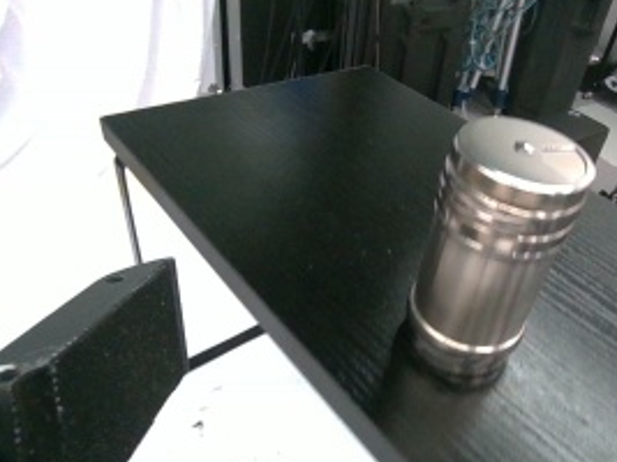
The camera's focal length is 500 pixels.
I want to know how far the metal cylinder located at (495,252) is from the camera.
Around 13.3 cm

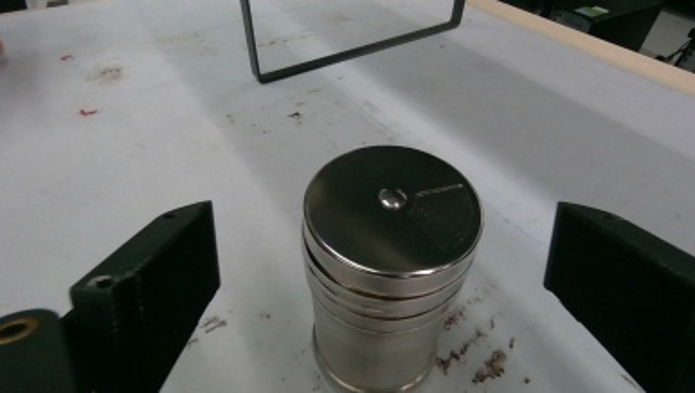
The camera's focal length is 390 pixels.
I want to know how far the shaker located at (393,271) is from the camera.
Around 7.5 cm

